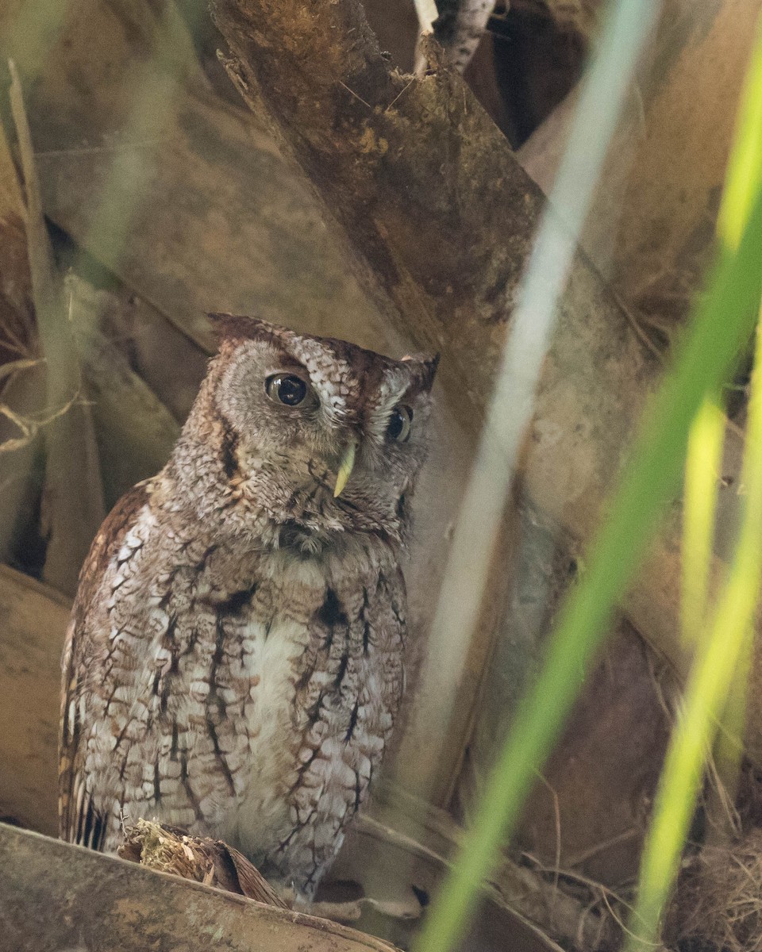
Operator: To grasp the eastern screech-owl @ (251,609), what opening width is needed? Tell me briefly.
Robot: 4.0 inches, roughly.
